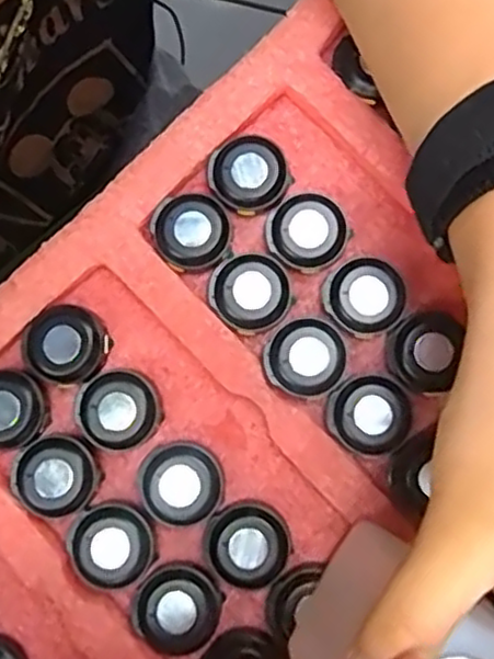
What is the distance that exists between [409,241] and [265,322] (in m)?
0.064

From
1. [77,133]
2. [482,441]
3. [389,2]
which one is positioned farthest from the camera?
[77,133]

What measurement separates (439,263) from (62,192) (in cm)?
19.0

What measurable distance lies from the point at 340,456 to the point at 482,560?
106 millimetres

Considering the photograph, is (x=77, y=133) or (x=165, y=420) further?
(x=77, y=133)

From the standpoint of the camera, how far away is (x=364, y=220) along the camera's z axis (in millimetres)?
288

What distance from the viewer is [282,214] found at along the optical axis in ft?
0.908

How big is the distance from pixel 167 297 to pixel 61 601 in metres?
0.112

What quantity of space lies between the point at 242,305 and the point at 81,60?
13.4 cm

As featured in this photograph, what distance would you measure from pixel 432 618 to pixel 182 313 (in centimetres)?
14.3

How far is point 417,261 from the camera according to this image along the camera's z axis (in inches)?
11.19

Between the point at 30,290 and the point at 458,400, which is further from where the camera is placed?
the point at 30,290

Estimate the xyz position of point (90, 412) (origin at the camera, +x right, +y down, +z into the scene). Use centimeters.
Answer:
(-5.7, 2.9, 27.4)

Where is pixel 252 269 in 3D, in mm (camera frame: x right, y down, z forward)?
(2, -23, 274)

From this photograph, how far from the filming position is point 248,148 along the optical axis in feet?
0.911

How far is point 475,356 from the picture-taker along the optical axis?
173mm

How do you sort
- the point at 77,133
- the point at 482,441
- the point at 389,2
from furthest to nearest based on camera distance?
1. the point at 77,133
2. the point at 389,2
3. the point at 482,441

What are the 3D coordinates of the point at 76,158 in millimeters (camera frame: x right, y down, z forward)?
(-84, -84, 361)

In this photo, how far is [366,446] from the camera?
0.271 meters

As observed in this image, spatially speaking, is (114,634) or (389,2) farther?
(114,634)

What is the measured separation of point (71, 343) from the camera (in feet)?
0.906

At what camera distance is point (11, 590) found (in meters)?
0.283

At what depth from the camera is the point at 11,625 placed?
28.3 centimetres
